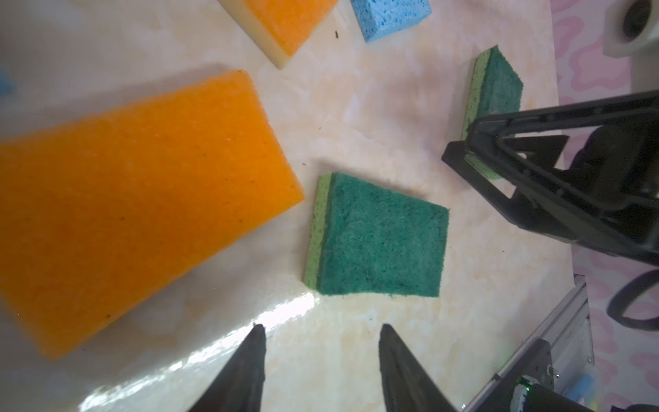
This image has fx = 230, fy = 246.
Need depth of the green sponge located at (378, 235) from the camera.
Answer: 16.0 centimeters
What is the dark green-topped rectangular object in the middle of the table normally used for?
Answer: Scrubbing and cleaning dishes
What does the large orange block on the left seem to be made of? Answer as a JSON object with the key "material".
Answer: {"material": "foam"}
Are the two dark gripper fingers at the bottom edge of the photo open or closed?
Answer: Open
